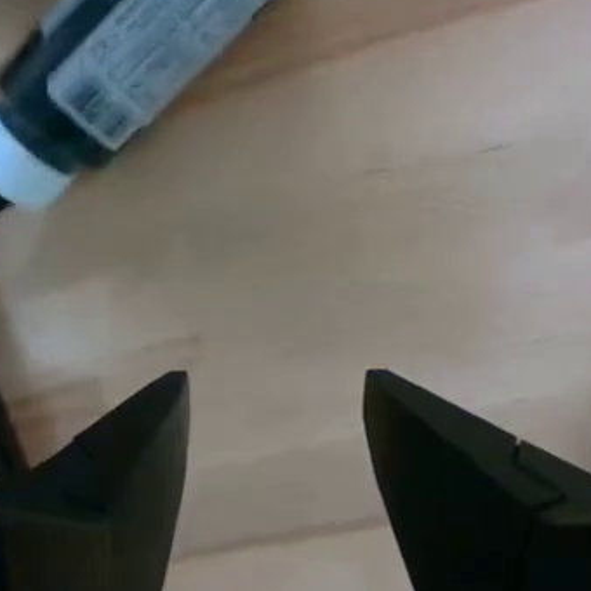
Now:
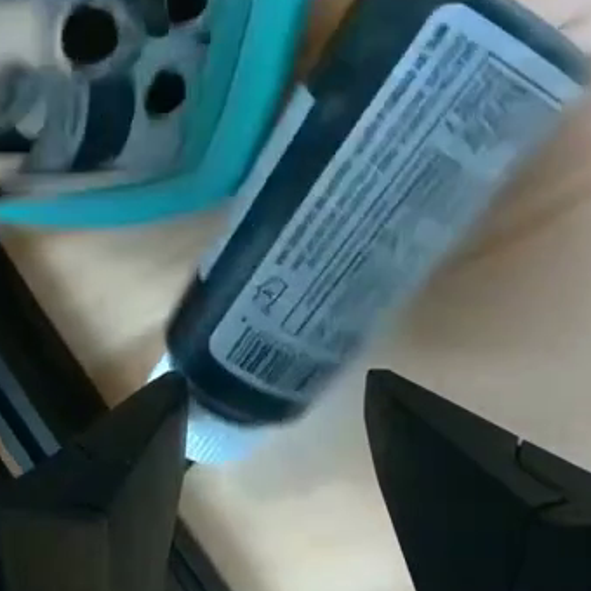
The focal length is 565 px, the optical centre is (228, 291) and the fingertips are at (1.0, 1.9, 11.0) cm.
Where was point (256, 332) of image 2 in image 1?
[88, 77]
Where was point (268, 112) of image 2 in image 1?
out of view
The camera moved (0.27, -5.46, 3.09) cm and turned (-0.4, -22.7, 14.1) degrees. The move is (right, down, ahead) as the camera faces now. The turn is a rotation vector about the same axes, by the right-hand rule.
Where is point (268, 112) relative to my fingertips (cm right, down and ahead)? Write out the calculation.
In image 1: out of view, so can't triangulate
Depth by eye ≈ 9.1 cm
Right of the camera = (x − centre x) × depth ÷ focal length = (268 − 228) × 9.1 ÷ 565 = 0.6 cm
Down from the camera = (y − centre y) × depth ÷ focal length = (112 − 291) × 9.1 ÷ 565 = -2.9 cm
Offset = (right, down, depth) − fingertips = (0.6, -2.9, 9.1) − (1.0, 1.9, 11.0) = (-0.4, -4.8, -1.9) cm
Would closing now pinch that exact spot? no
